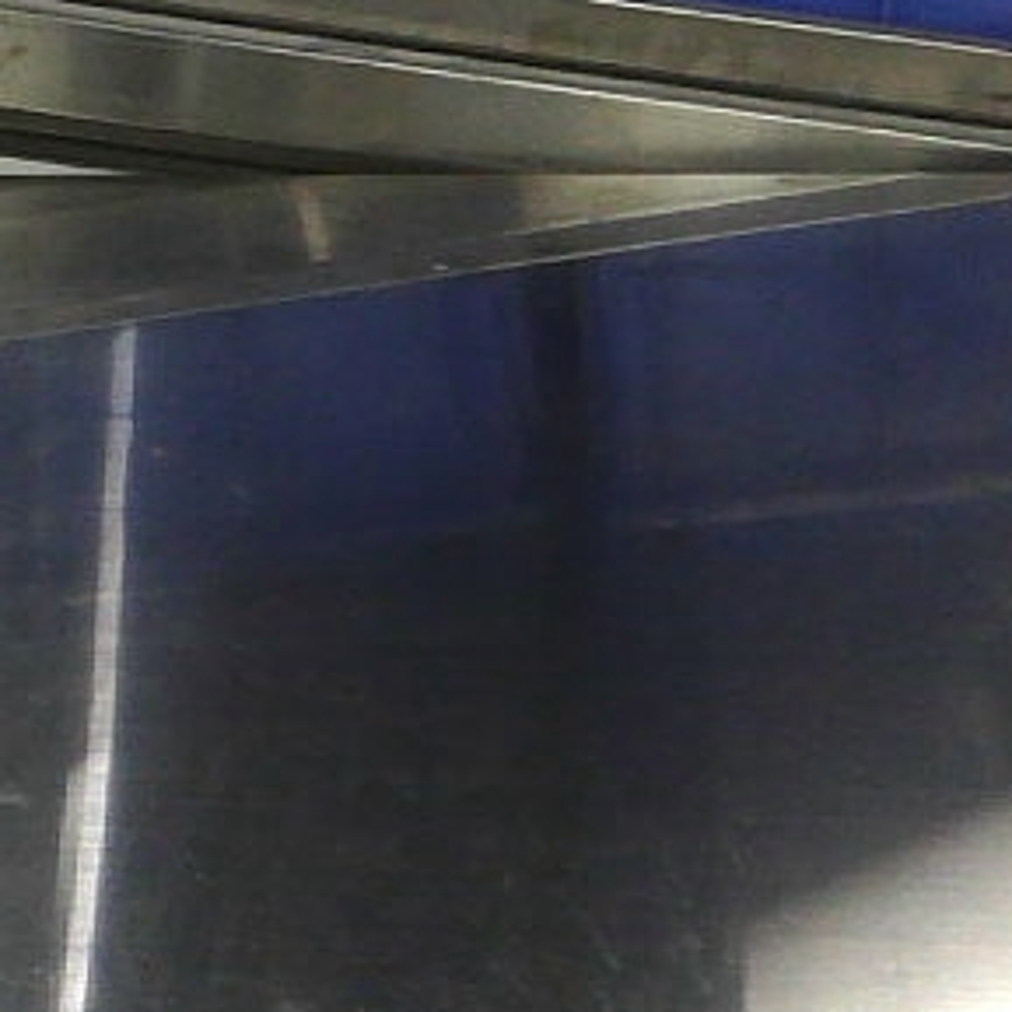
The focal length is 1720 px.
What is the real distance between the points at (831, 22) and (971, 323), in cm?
15.1
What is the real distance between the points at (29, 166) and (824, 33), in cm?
34.7
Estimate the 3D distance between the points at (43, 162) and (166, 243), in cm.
9.2
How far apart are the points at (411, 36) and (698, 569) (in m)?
0.393
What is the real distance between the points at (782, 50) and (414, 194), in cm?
16.3
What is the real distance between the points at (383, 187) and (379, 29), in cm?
7.3
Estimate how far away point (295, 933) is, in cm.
28.0
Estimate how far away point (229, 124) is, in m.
0.686
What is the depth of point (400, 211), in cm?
69.9
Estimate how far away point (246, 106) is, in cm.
68.6
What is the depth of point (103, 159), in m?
0.765
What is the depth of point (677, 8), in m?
0.728
